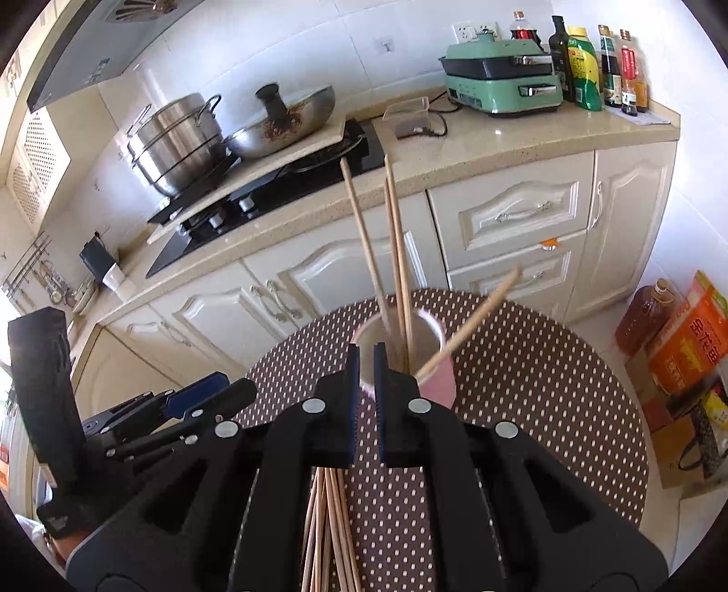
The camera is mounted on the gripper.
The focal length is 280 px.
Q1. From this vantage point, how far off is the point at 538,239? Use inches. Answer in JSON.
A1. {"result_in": 21.2}

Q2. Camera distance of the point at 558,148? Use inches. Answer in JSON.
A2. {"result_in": 15.1}

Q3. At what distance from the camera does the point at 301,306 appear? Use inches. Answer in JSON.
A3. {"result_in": 25.6}

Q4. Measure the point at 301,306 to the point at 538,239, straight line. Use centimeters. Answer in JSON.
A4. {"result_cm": 57.1}

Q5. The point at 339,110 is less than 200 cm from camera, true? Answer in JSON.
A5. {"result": true}

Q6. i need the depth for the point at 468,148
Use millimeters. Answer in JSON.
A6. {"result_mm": 440}

